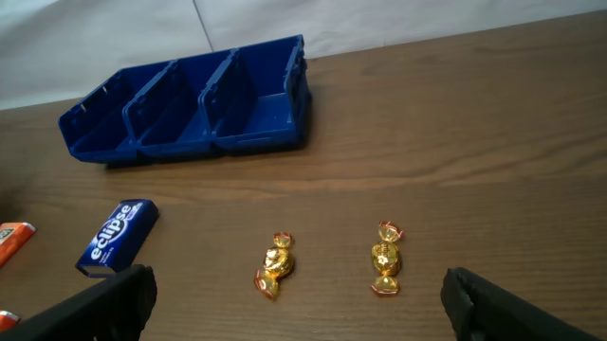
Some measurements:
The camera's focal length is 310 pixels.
Input: Does the blue box at (110, 252) have a width below 4 inches?
(1) Yes (2) No
Output: (1)
Input: Quick one: in the image, is the blue box at (110, 252) down or up from the blue tray at (215, 103)?
(1) down (2) up
Output: (1)
Input: To bring the blue tray at (215, 103) to the blue box at (110, 252), should the robot move it toward the left or the right side of the image?
(1) left (2) right
Output: (1)
Input: With the blue box at (110, 252) as reference, pick right or left: where is the orange packet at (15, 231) in the image?
(1) left (2) right
Output: (1)
